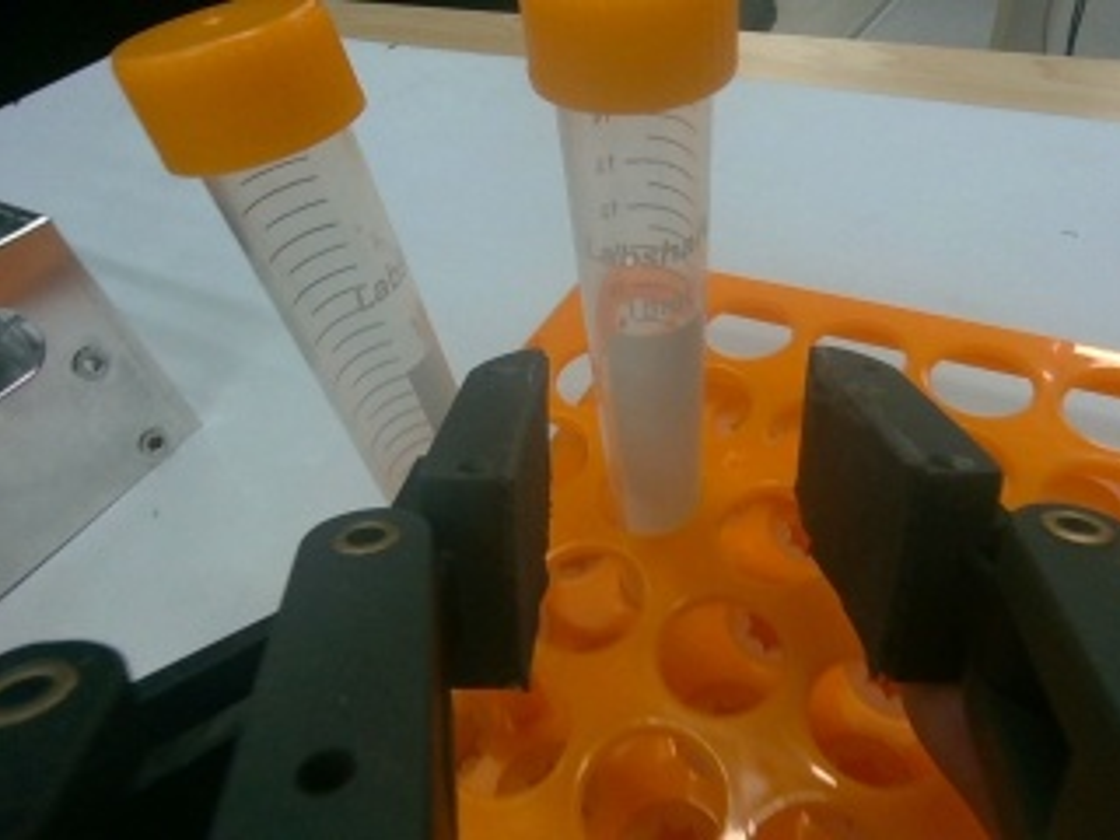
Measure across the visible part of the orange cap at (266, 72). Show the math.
Real size ≈ 2.0 cm
Endpoints: (145, 123), (338, 42)
Size in pixels = sqrt((338 - 145)^2 + (123 - 42)^2) = 209 px
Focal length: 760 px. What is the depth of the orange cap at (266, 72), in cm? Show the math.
Depth = focal length * real size / size in pixels = 760 * 2.0 / 209 = 7.3 cm
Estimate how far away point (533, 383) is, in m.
0.093
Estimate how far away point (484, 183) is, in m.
0.310
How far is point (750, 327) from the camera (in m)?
0.164
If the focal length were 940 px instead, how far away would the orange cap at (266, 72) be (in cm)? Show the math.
Depth = focal length * real size / size in pixels = 940 * 2.0 / 209 = 9.0 cm
